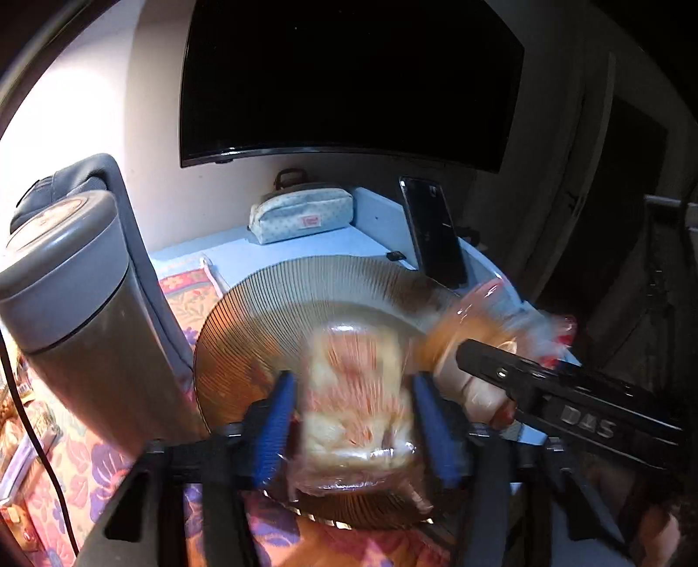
For the point at (x=244, y=306) versus the point at (x=385, y=191), the deeper object is the point at (x=385, y=191).
Seen from the camera, the point at (x=575, y=235) lies at a depth of 112.0 cm.
The vector from the point at (x=385, y=191) to the point at (x=230, y=294) has a length of 55.5 cm.
